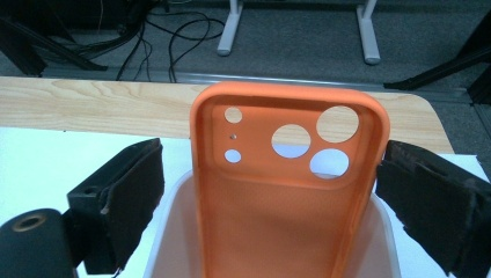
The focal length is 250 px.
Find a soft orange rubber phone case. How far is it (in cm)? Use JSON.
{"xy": [280, 214], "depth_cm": 12.2}
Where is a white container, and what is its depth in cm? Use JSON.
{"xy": [168, 256], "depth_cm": 10.8}
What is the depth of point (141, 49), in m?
1.371
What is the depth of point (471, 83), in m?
1.150
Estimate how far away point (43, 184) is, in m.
0.228
